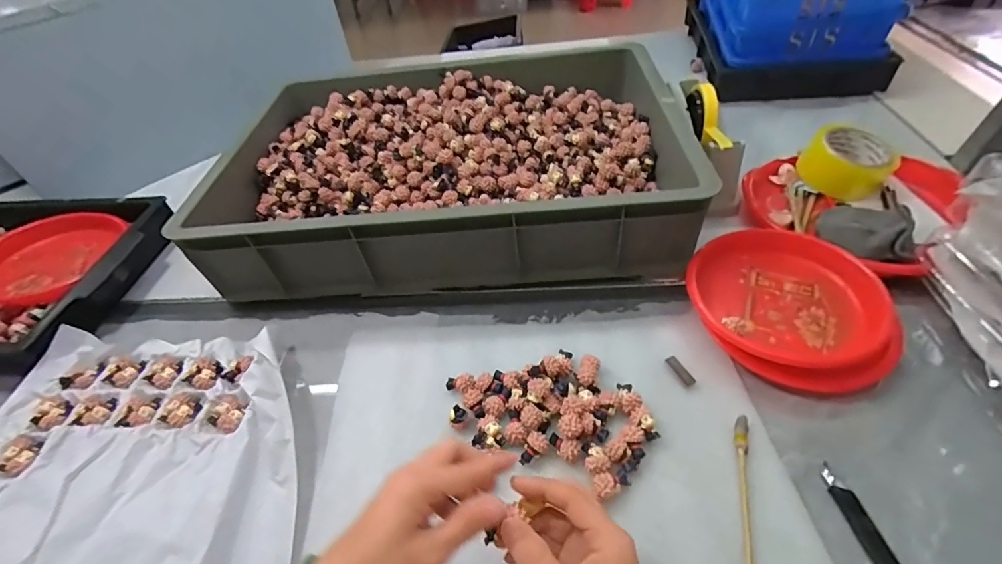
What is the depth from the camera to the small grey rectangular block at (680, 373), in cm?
44.6
